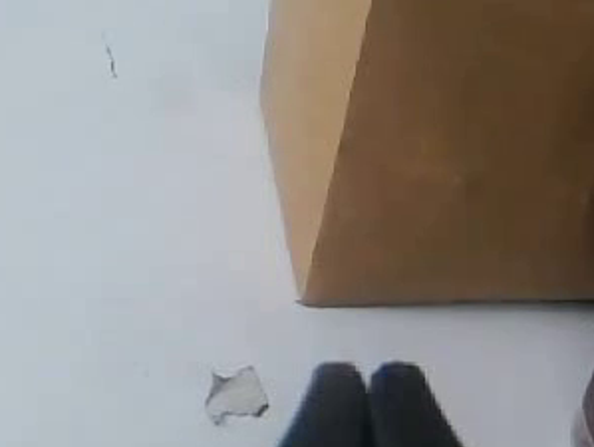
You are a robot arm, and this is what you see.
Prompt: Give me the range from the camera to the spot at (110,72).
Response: The depth is 47.4 cm.

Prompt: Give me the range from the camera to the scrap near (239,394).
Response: The depth is 33.0 cm.

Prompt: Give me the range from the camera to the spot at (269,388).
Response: The depth is 33.4 cm.

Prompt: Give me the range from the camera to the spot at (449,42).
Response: The depth is 28.7 cm.

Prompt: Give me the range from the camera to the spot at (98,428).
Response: The depth is 31.2 cm.

